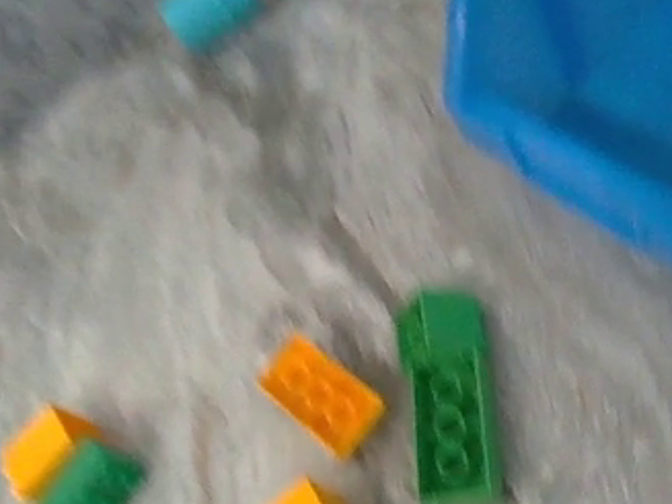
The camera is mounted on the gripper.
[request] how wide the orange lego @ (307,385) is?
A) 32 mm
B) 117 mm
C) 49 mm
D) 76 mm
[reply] A
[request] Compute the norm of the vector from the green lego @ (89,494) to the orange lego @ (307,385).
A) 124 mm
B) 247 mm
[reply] A
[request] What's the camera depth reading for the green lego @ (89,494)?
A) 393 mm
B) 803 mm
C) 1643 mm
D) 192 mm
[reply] A
